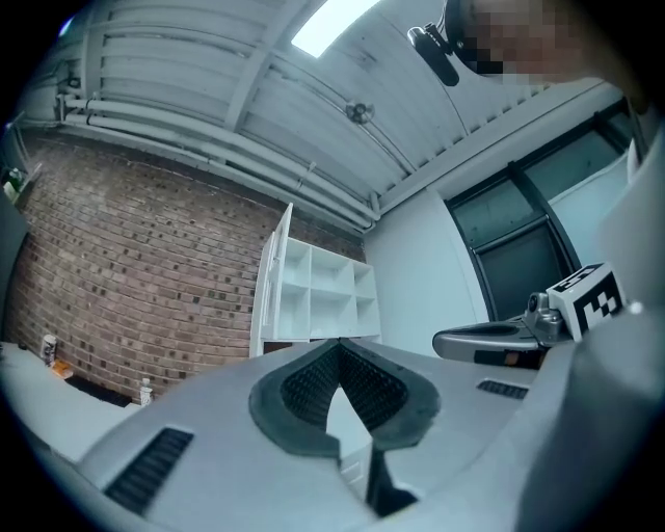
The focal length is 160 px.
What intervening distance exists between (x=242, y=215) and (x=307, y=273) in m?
0.759

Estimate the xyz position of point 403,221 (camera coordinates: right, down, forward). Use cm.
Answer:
(79.0, -48.4, 169.0)

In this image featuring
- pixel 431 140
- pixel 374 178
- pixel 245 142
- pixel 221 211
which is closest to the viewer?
pixel 245 142

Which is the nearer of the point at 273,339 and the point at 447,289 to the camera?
the point at 273,339

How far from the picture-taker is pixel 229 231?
105.1 cm

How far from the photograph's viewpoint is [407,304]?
4.623 ft

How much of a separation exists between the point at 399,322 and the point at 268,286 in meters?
1.258

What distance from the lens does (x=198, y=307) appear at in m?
0.763

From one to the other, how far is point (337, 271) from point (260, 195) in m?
1.036

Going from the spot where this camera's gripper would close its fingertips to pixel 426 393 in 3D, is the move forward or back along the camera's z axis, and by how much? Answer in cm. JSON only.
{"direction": "back", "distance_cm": 6.7}

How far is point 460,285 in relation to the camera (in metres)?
1.076

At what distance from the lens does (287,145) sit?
128.5cm

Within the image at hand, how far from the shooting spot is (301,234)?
1502mm

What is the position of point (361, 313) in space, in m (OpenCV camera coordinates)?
(0.242, 0.461, 1.407)

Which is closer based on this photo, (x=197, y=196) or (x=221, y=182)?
(x=197, y=196)

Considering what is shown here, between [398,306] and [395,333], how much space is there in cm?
27.2

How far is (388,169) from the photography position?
1573 mm

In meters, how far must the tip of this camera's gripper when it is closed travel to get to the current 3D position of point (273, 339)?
0.480

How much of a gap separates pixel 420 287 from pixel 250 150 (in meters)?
1.839

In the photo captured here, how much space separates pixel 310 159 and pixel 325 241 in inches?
35.04

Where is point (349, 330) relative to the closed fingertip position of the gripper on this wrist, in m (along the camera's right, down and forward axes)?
(0.103, 0.461, 1.029)

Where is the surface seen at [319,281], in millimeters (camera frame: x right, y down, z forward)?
(-135, 151, 1347)

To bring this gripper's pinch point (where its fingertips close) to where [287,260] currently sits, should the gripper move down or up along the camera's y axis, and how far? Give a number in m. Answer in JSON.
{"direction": "up", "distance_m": 0.081}

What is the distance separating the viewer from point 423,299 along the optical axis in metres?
1.302

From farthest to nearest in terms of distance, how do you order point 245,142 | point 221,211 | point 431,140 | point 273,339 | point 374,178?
point 374,178 → point 431,140 → point 221,211 → point 245,142 → point 273,339

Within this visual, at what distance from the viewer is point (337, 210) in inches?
62.87

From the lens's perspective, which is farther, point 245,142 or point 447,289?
point 447,289
